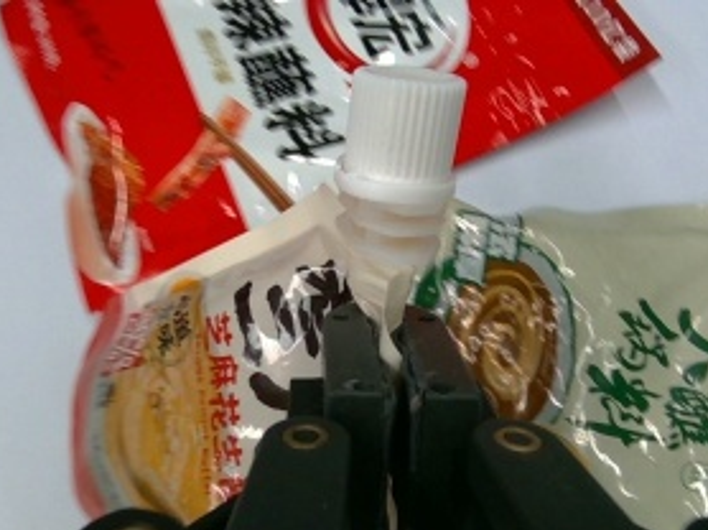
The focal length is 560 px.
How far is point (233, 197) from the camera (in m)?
0.20
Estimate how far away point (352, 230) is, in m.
0.10
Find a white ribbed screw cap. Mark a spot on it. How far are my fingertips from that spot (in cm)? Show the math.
Where the fingertips would meet: at (367, 338), depth ≈ 11.2 cm
White ribbed screw cap: at (396, 164), depth ≈ 9.1 cm
Ahead = object depth - fingertip depth = 9.1 - 11.2 = -2.1 cm
Right of the fingertips ≈ 0.3 cm
Down from the fingertips ≈ -3.0 cm
Straight-line distance = √(ahead² + right² + down²) = √((-2.1)² + 0.3² + (-3.0)²) = 3.7 cm
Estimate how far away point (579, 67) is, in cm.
20.6
